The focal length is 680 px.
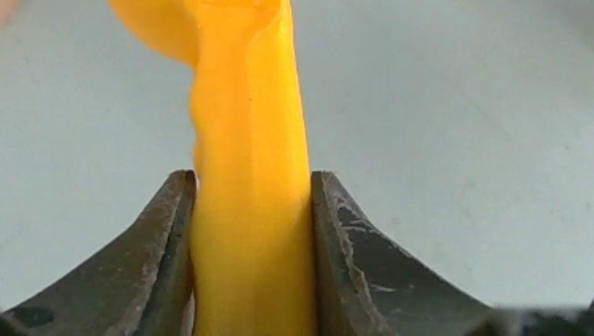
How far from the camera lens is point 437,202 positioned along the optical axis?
48.1cm

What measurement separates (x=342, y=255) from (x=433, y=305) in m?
0.020

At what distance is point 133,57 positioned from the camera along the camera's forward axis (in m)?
0.449

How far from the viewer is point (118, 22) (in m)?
0.453

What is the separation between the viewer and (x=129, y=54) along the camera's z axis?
0.449 meters

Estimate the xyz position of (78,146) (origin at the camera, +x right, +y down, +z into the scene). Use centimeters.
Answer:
(-13.7, -1.4, 42.1)

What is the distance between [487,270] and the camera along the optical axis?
1.559 ft

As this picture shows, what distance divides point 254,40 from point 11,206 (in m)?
0.307

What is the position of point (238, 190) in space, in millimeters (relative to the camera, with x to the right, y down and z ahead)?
(-11, 4, 122)

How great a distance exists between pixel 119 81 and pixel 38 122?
5.8 cm

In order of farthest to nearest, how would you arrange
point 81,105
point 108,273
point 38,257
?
1. point 81,105
2. point 38,257
3. point 108,273

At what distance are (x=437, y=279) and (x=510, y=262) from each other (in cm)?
41.6

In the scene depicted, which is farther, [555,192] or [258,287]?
[555,192]

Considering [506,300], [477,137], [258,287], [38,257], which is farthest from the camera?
[477,137]

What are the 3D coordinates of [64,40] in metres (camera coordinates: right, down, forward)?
(-0.155, -0.084, 0.439)

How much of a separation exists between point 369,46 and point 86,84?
0.679 ft

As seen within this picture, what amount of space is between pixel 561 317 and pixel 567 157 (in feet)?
1.723

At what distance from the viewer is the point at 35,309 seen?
0.078m

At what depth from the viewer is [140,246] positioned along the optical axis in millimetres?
99

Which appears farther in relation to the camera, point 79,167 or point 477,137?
point 477,137

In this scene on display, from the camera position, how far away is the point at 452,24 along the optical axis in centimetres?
53.3

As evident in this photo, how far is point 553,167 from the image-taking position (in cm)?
51.9

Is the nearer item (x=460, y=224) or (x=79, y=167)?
(x=79, y=167)
